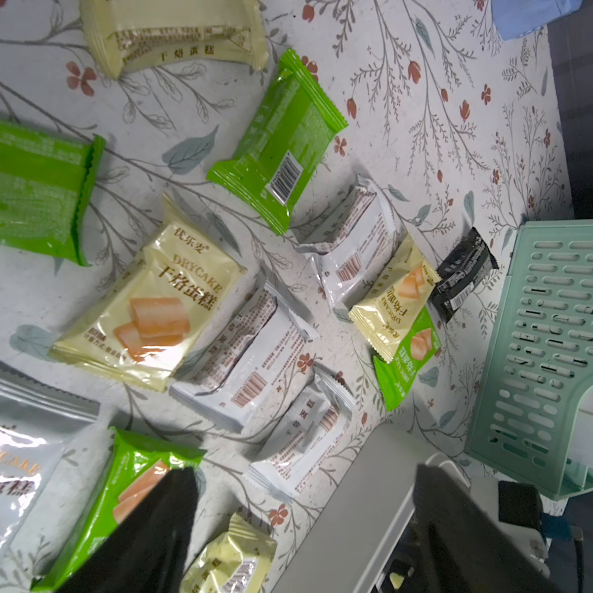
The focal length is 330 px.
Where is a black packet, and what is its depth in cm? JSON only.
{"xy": [467, 266], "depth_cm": 30.2}
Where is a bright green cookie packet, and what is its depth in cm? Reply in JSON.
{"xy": [144, 458], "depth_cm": 16.6}
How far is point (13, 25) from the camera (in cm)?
13.1
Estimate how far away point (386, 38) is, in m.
0.242
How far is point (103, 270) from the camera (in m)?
0.159
